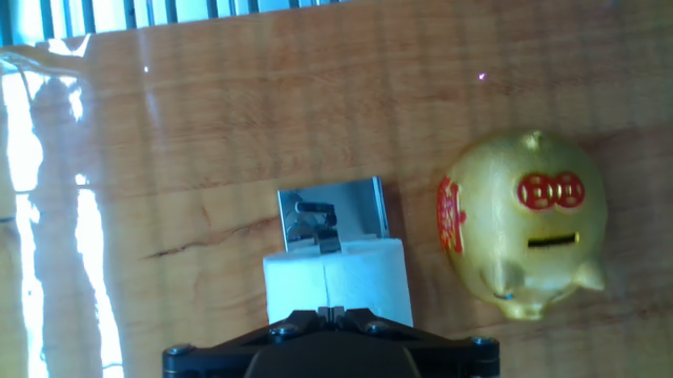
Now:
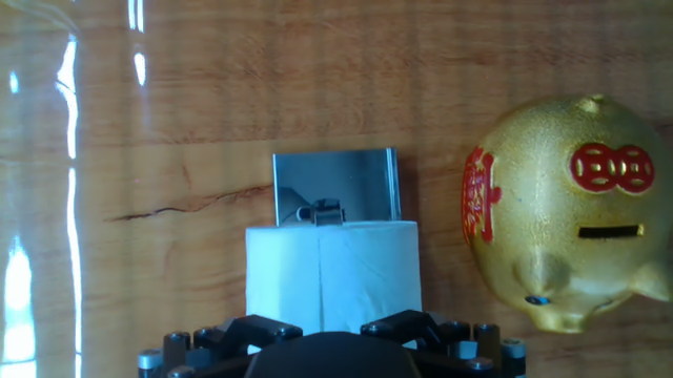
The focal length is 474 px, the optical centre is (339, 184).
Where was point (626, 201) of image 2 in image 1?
[563, 215]
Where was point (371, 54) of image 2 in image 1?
[352, 98]
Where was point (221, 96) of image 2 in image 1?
[228, 145]
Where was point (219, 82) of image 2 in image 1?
[225, 133]
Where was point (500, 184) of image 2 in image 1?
[464, 208]
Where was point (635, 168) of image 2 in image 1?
[569, 189]
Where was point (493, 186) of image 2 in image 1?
[459, 209]
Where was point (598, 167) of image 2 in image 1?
[539, 191]
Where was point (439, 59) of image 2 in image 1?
[410, 97]
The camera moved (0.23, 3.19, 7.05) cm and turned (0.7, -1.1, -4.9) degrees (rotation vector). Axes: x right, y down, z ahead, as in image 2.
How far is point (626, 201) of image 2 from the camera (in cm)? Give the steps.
Same point in image 1: (563, 215)
Lens distortion: small
Corrected for the turn = (563, 215) rotated by (-0.7, 1.1, 4.9) degrees = (571, 241)
Parallax in x = 571 − 626 = -55 px
Pixels from centre = 571 − 339 = 232 px
Depth = (focal length × move right − pixels from centre × move ahead) / parallax = (474 × 0.23 − 232 × 7.05) / (-55) = (109.02 − 1635.6) / (-55) = -1526.58 / (-55) = 27.8 cm
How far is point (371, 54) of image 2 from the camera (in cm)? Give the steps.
Same point in image 1: (352, 98)
Lens distortion: small
Corrected for the turn = (352, 98) rotated by (-0.7, 1.1, 4.9) degrees = (368, 106)
Parallax in y = 106 − 54 = 52 px
Pixels from centre = 106 − 184 = -78 px
Depth = (focal length × move down − pixels from centre × move ahead) / parallax = (474 × 3.19 − (-78) × 7.05) / 52 = (1512.06 − (-549.9)) / 52 = 2061.96 / 52 = 39.7 cm
